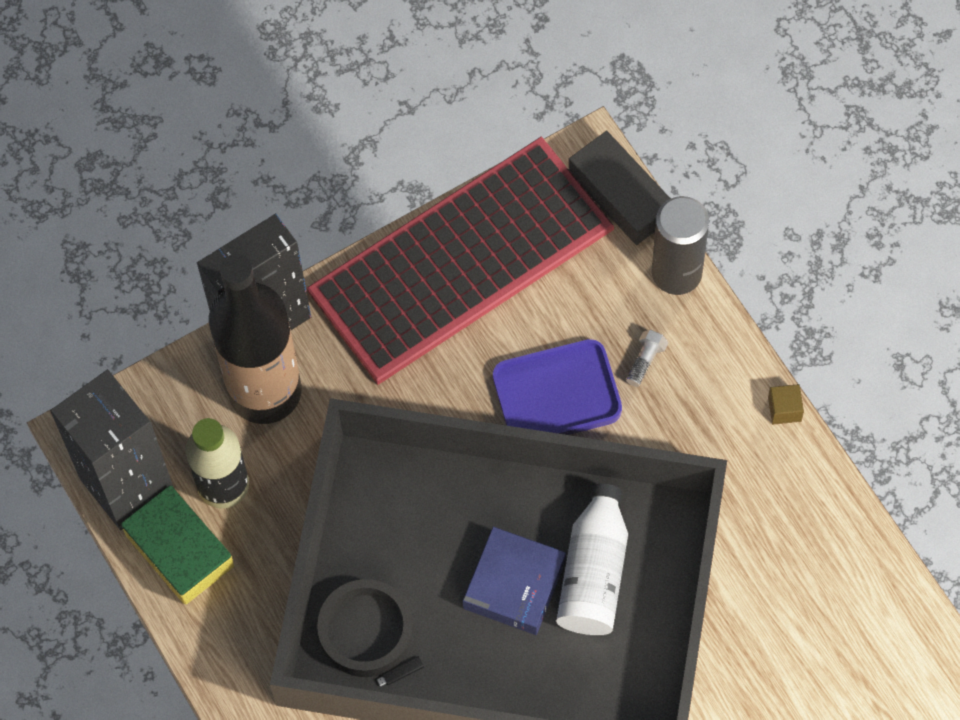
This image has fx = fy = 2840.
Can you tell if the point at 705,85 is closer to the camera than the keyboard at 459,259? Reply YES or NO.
NO
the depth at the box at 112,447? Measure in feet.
8.8
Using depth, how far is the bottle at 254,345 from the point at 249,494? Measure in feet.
0.7
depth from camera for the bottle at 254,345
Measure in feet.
8.9
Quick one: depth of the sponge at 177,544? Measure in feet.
9.2
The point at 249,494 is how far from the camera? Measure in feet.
9.4
